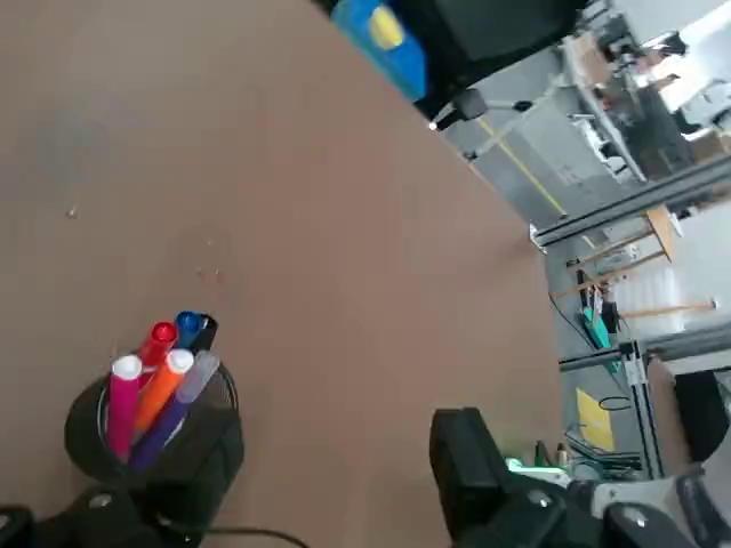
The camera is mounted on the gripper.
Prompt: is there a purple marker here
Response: Yes

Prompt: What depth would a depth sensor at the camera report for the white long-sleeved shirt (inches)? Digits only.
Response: Not in this picture

